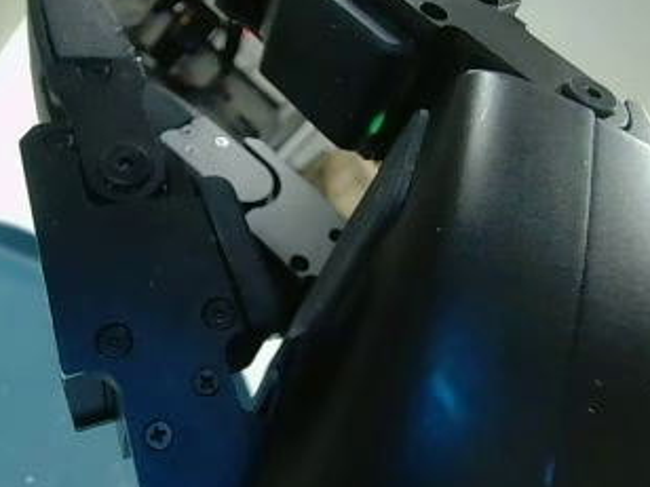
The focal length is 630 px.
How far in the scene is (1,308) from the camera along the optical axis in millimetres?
266

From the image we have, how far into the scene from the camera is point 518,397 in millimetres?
57

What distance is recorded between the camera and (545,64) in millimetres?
91

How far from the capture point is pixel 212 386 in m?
0.073

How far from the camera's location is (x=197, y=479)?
7.0 cm

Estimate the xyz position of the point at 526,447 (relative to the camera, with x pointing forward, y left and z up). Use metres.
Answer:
(0.056, -0.017, -0.017)

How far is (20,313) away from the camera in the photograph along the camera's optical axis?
27.2cm

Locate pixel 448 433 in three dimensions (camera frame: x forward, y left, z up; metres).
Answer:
(0.055, -0.010, -0.016)

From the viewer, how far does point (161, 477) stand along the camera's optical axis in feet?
0.227

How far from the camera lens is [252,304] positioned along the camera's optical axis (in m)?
0.079

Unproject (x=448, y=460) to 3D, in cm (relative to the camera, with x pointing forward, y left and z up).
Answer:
(5.5, -1.0, -1.8)

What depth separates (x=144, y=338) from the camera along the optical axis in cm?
7.4
